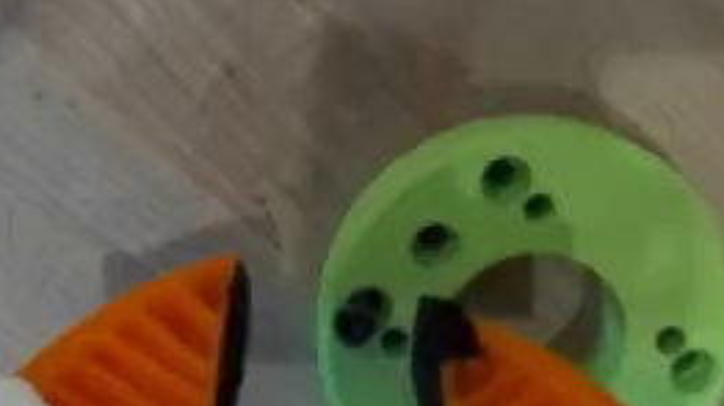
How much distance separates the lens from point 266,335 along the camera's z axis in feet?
0.744

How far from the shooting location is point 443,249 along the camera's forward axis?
0.701 ft

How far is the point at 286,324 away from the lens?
0.227m

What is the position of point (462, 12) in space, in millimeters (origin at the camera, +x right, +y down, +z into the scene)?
(21, -39, 212)

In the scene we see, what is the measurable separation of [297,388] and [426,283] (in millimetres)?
41

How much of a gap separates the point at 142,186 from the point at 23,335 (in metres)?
0.045

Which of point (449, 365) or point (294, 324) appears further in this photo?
point (294, 324)

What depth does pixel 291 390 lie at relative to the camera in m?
0.230

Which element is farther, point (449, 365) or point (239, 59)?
point (239, 59)

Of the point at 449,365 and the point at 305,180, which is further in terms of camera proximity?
the point at 305,180

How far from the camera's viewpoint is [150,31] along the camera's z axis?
0.693 ft

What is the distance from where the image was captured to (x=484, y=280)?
0.226m

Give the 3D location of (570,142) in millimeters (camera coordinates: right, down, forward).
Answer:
(40, -12, 200)

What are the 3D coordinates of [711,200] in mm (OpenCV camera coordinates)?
(75, 0, 223)

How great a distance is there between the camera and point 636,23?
214 mm

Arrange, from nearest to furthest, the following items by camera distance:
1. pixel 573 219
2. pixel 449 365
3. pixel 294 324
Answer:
pixel 449 365 < pixel 573 219 < pixel 294 324

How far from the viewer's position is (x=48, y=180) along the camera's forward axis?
21.8 cm

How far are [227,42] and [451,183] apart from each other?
55 millimetres

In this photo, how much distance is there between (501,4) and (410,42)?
0.066 ft

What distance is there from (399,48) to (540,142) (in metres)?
0.036

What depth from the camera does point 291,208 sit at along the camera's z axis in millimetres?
221

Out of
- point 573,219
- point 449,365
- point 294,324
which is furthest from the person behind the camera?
point 294,324
